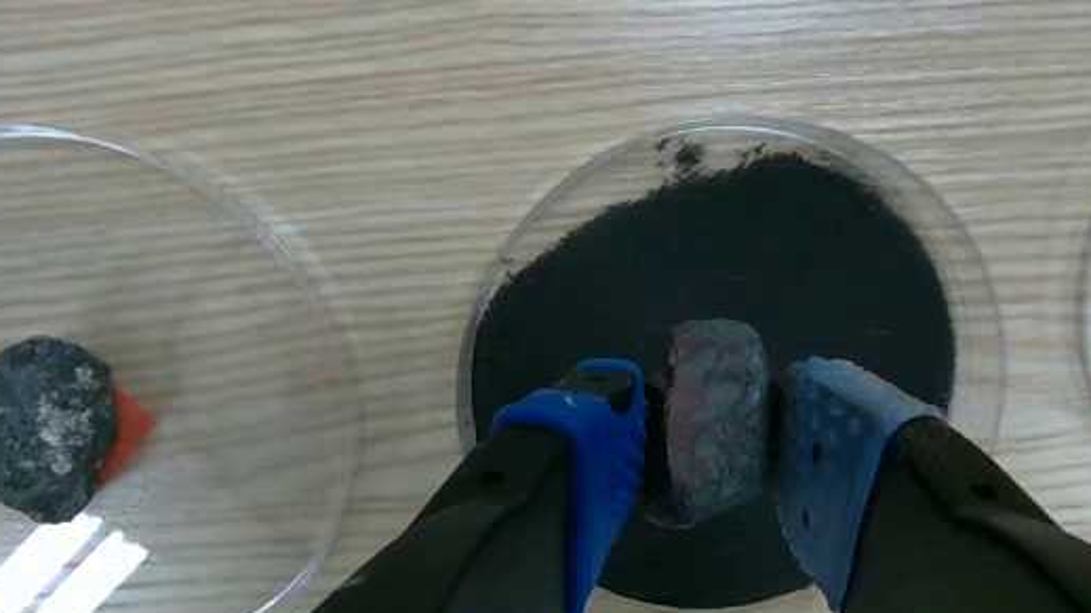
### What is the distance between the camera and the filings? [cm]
Approx. 14.5 cm

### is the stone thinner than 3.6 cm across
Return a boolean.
True

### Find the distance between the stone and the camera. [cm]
Approx. 12.4 cm

